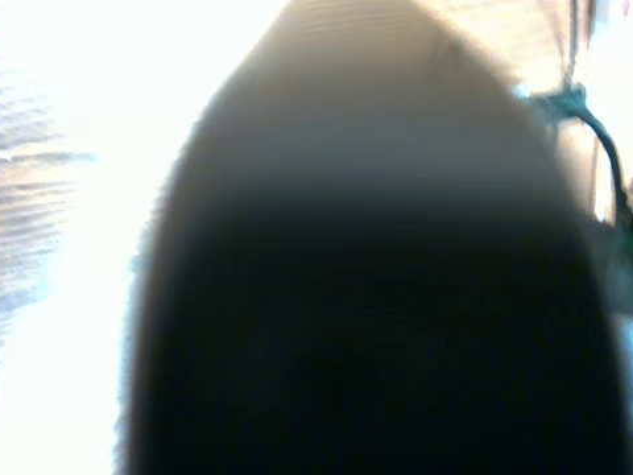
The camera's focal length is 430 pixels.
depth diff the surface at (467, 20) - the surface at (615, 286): 0.11 m
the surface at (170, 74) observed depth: 0.24 m
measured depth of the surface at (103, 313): 0.26 m
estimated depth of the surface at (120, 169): 0.25 m
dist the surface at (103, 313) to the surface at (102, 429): 0.08 m
